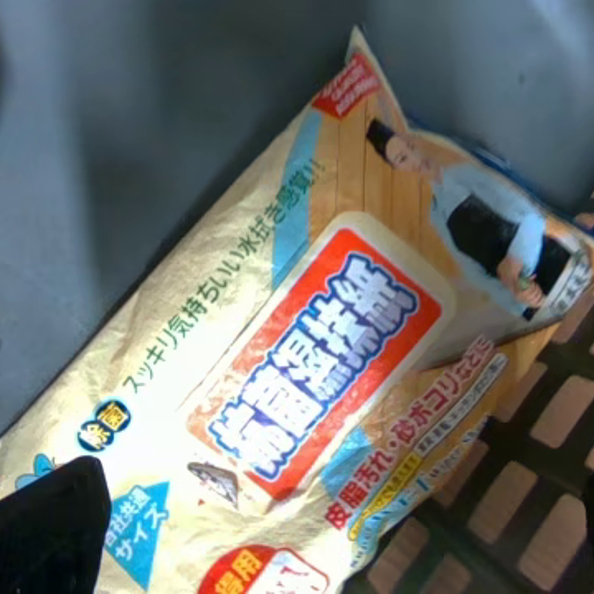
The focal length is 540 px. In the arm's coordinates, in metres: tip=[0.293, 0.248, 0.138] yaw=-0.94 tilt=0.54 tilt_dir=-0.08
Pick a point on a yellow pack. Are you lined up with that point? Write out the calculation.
Yellow pack: pixel (278, 395)
Spot straight below the gripper: (249, 390)
Error right in the picture ≈ 0.009 m
Error up in the picture ≈ -0.001 m
Picture right, in the arm's axes = (cos(yaw), sin(yaw)) = (cos(-0.94), sin(-0.94)) = (0.590, -0.808)
Picture up, in the arm's axes = (-sin(yaw), cos(yaw)) = (0.808, 0.590)
Move = error right × picture right + error up × picture up = 0.009 × (0.590, -0.808) + (-0.001) × (0.808, 0.590) = (0.005, -0.008) m
New position = tip + move = (0.293, 0.248) + (0.005, -0.008) = (0.298, 0.240) m
Length of the move = √(0.005² + (-0.008)²) = 0.009 m
Lined up (within 0.02 m)? 0.009 < 0.02, so yes
